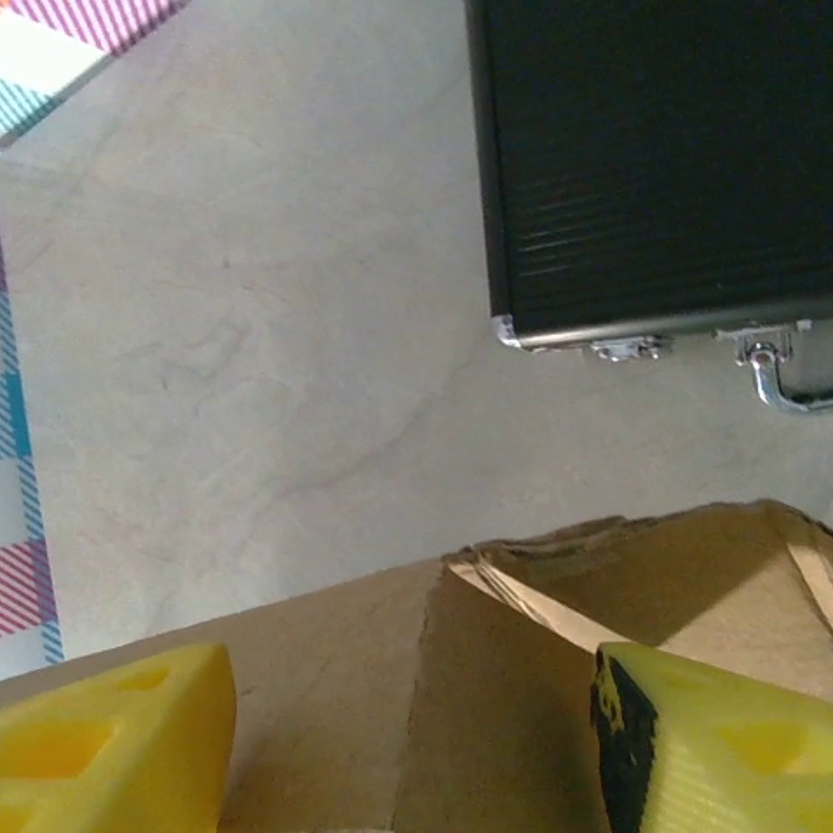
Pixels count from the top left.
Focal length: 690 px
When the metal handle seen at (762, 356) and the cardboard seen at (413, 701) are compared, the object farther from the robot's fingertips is the metal handle.
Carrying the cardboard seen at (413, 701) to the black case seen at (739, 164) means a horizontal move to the right in the frame.
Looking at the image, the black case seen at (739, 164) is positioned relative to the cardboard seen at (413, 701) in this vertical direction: up.
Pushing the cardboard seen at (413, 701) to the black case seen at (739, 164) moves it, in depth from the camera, farther
